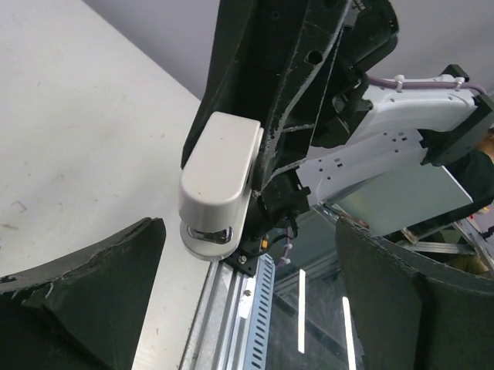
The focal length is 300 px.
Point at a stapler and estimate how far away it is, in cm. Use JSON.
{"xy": [220, 181], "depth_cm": 10.3}
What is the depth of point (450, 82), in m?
0.38
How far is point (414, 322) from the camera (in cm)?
7.4
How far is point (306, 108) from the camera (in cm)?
18.7
